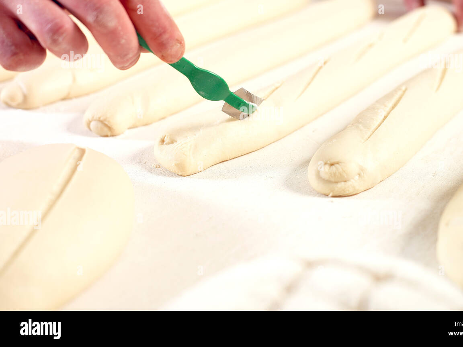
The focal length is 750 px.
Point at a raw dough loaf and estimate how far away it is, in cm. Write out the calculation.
Position in the image: (324, 285)
Edge pixels: (167, 306), (462, 294)
Size in pixels = √((462 − 167)² + (306 − 294)²) = 295 px
True size ≈ 22.3 cm
Depth = focal length × true size / size in pixels = 750 × 22.3 / 295 = 56.7 cm
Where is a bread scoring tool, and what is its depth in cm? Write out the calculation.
Position in the image: (214, 87)
Edge pixels: (136, 33), (253, 111)
Size in pixels = √((253 − 136)² + (111 − 33)²) = 141 px
True size ≈ 12.4 cm
Depth = focal length × true size / size in pixels = 750 × 12.4 / 141 = 66.0 cm
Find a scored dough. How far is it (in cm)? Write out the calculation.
Position in the image: (301, 94)
Edge pixels: (163, 165), (451, 17)
Size in pixels = √((451 − 163)² + (165 − 17)²) = 324 px
True size ≈ 32.8 cm
Depth = focal length × true size / size in pixels = 750 × 32.8 / 324 = 75.9 cm
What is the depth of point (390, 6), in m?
1.05
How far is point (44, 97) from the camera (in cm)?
77.0
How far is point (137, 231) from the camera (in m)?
0.62
